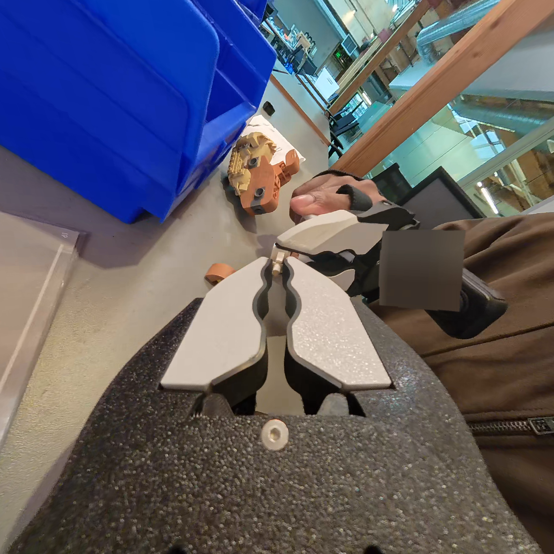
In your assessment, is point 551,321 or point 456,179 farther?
point 456,179

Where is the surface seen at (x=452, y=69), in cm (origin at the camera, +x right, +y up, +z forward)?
(92.3, 109.2, 122.4)

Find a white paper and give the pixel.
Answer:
[269, 129]

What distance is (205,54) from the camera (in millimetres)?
92

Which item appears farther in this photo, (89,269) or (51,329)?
(89,269)

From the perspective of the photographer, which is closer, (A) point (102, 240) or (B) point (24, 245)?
(B) point (24, 245)

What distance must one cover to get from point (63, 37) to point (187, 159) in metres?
0.061

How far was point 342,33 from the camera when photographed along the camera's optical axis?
15.964 feet

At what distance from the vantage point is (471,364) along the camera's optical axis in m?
0.223

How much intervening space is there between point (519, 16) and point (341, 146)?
51.93 inches

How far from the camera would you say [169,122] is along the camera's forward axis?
0.365 feet

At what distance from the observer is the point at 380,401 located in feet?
0.196

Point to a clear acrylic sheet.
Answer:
(30,284)

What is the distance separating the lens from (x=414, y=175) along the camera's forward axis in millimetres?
3618

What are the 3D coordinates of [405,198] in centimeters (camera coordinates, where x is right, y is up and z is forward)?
(45.7, 27.7, 82.6)

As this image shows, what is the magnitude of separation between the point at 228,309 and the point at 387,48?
6.384m

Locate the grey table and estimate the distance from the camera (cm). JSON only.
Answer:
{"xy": [135, 299], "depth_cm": 14.6}

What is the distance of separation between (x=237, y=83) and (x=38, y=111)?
20.4 cm

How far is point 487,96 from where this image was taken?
11.338 ft

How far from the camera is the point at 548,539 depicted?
0.458 ft
